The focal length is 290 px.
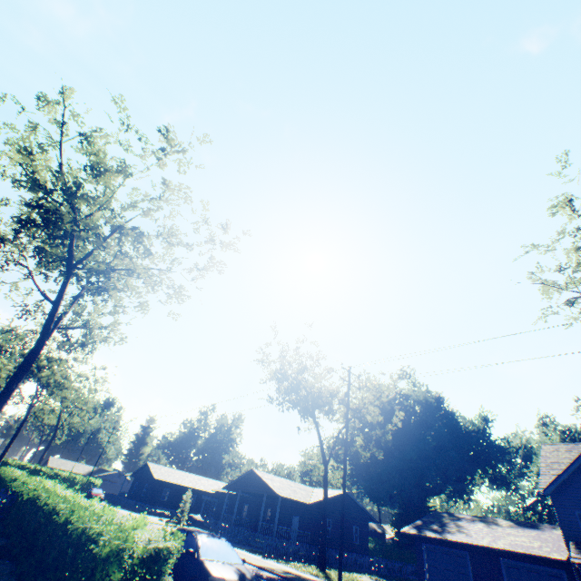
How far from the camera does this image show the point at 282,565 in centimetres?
2012

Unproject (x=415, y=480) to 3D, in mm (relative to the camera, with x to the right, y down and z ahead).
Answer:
(19027, 28990, 44281)

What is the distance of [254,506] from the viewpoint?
38.5 meters

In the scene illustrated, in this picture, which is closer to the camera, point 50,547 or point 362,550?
point 50,547

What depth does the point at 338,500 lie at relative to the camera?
114 ft

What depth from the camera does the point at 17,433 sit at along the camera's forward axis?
158 ft

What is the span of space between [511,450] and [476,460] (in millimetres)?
5439

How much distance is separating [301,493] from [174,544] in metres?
34.7

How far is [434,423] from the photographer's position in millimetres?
49875

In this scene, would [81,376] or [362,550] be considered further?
[81,376]

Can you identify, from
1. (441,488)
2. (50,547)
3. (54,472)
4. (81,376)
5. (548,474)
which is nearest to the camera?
(50,547)

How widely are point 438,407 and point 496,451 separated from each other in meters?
9.92

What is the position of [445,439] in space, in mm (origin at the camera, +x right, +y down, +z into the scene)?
(25225, 24338, 47344)

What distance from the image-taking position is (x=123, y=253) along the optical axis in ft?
58.7

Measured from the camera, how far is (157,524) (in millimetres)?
30438

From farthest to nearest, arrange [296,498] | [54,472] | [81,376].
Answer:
[54,472] > [81,376] > [296,498]

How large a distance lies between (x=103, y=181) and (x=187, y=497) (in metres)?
37.0

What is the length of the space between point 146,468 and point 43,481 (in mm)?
44925

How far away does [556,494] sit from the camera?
19531mm

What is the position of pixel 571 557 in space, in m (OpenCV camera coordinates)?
(16.47, 15.67, 17.03)

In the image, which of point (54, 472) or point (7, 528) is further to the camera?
point (54, 472)

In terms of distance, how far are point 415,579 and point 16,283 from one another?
162 feet

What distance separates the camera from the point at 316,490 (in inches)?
1465
